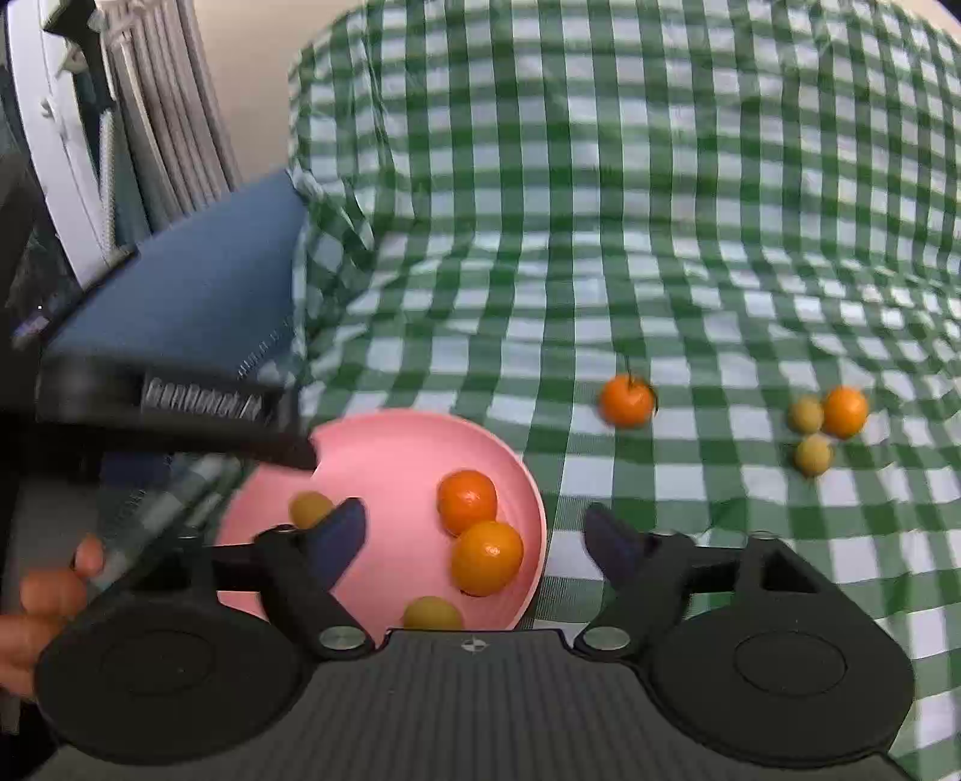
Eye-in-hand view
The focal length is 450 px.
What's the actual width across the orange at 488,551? 0.035m
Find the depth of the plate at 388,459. 0.298m
